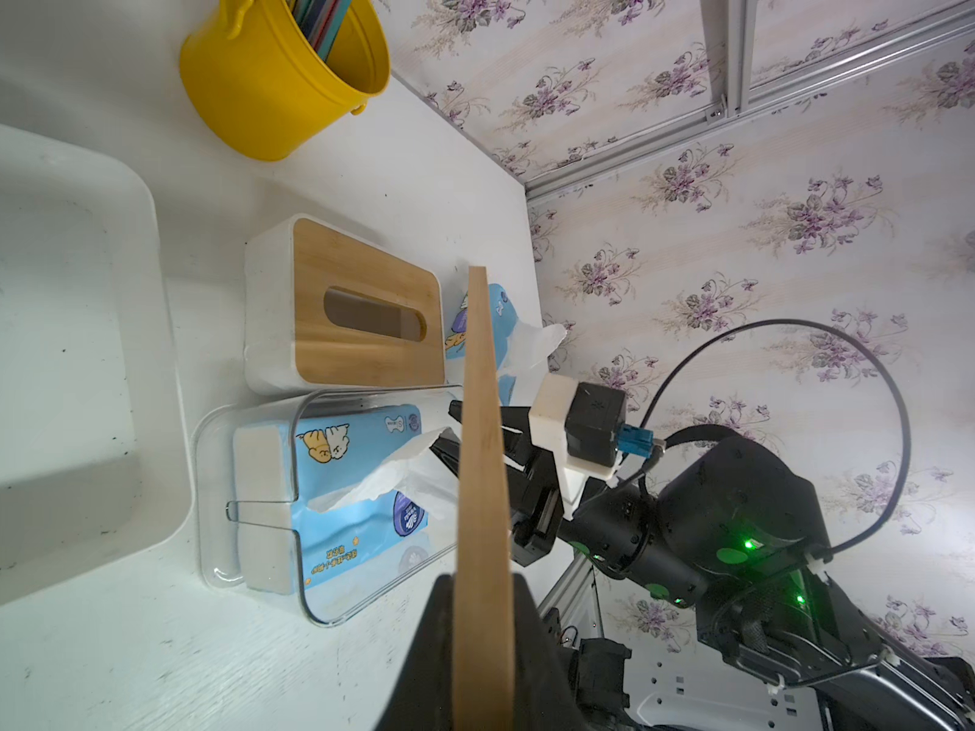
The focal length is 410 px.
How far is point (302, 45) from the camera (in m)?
0.249
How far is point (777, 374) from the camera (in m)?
0.746
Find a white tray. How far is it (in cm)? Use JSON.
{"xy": [51, 480], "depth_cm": 21.0}
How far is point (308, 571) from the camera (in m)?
0.251
